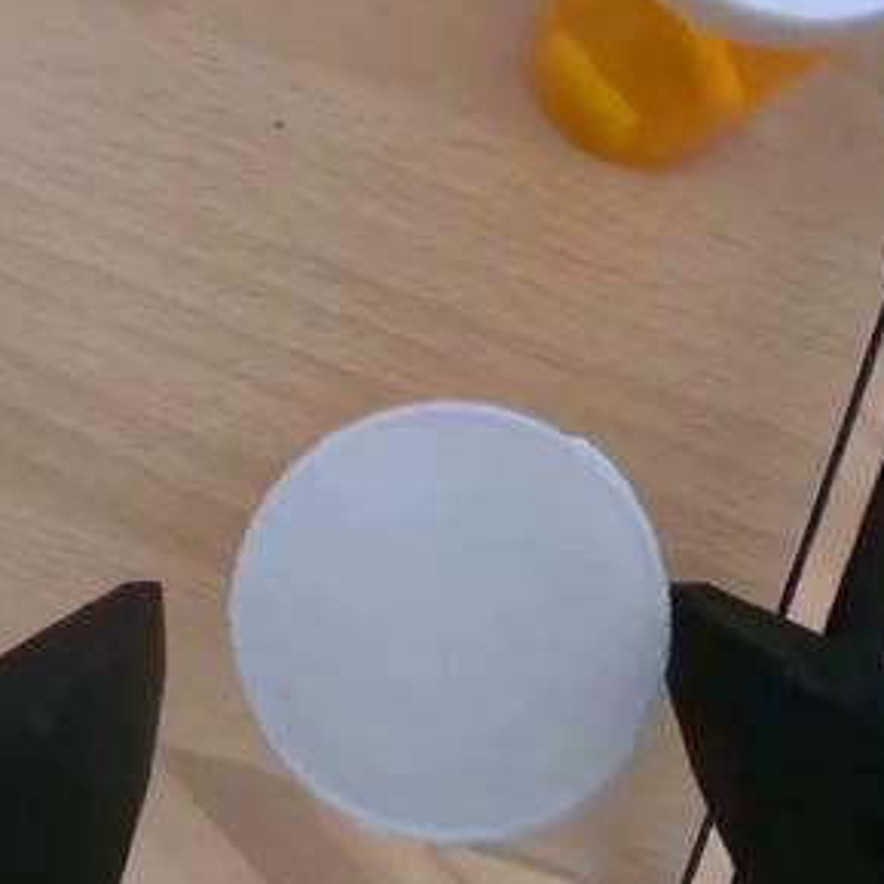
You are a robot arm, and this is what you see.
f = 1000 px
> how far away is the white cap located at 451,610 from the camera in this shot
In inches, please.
Roughly 4 in.
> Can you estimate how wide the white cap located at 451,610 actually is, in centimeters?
Roughly 4 cm.
